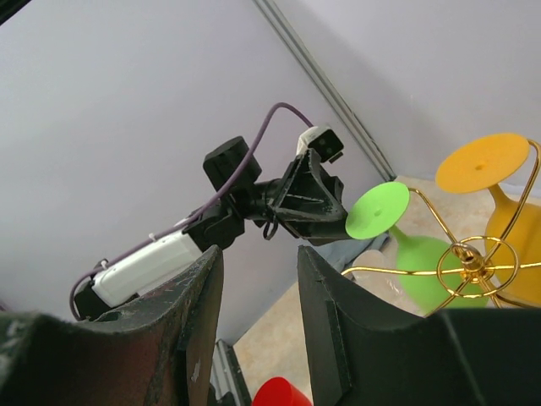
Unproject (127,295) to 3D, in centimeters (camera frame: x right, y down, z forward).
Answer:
(-22.3, 13.9, 51.2)

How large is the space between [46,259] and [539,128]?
1076 millimetres

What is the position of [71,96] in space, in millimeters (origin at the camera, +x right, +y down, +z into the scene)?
(-464, -254, 764)

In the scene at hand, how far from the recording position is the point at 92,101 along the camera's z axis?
30.67 inches

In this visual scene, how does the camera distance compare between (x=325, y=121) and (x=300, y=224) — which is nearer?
(x=300, y=224)

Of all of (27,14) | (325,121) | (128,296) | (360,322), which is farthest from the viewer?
(325,121)

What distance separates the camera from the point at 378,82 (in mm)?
772

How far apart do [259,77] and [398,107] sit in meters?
0.367

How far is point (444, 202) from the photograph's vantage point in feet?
2.579

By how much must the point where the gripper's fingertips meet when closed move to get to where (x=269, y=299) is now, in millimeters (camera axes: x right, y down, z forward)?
(0, 273, 884)

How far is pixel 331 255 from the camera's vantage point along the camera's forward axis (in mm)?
866

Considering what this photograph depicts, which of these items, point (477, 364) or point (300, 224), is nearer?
point (477, 364)

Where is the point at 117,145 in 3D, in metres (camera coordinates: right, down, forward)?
(-0.379, -0.148, 0.815)

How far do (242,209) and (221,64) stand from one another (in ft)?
1.709

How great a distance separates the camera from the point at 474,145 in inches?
12.21

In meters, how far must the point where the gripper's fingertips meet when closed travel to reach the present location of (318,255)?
0.031

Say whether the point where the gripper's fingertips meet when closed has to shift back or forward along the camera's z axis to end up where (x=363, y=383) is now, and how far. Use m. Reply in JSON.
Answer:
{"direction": "back", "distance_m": 0.089}

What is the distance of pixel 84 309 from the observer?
504 millimetres

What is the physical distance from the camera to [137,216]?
86.5 centimetres

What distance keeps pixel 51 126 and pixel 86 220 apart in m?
0.235

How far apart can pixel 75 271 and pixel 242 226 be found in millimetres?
600

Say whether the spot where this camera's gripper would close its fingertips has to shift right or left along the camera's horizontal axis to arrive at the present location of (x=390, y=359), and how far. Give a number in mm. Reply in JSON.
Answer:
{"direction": "right", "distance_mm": 22}

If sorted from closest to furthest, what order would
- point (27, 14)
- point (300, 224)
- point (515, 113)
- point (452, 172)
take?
point (452, 172), point (300, 224), point (515, 113), point (27, 14)

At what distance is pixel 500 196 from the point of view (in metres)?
0.298

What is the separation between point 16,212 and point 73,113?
0.895 feet

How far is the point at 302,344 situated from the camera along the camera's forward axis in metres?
0.763

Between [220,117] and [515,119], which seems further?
[220,117]
